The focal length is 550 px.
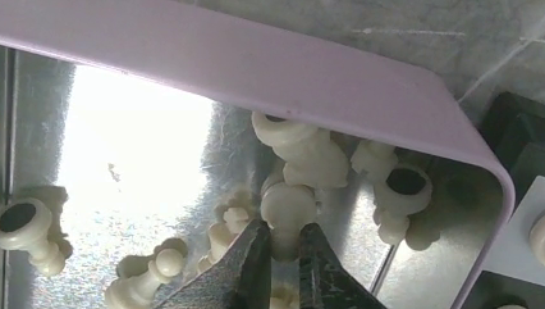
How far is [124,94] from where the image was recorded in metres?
0.148

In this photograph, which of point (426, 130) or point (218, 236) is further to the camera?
point (218, 236)

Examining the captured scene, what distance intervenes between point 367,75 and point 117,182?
0.080 m

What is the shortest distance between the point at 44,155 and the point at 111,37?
6.8 cm

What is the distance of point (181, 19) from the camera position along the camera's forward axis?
0.121 m

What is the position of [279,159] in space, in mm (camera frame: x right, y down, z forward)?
(2, 1, 156)

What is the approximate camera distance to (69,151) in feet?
0.513

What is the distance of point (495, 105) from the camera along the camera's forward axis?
14.5cm

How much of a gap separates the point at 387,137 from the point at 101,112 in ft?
0.277

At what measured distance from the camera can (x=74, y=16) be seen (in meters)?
0.107

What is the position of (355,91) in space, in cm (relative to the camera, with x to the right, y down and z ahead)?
(1.7, -1.3, 11.3)

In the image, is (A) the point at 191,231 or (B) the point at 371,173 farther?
(A) the point at 191,231

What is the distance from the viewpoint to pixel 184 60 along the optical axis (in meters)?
0.102

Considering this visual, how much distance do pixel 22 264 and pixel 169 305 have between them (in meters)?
0.104

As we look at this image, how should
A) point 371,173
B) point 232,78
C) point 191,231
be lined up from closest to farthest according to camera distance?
1. point 232,78
2. point 371,173
3. point 191,231

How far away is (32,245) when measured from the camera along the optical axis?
157 millimetres

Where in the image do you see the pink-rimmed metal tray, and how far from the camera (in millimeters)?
(191,53), 106 millimeters

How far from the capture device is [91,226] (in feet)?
0.552
